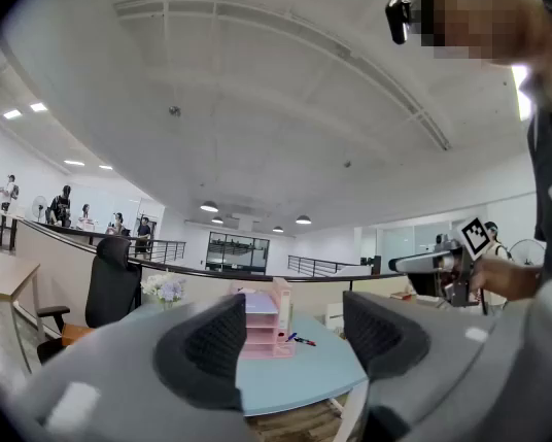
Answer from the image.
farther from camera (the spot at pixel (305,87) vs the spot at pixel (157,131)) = the spot at pixel (157,131)
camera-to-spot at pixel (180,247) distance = 6.13 meters
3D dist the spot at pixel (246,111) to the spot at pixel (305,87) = 1.12 meters
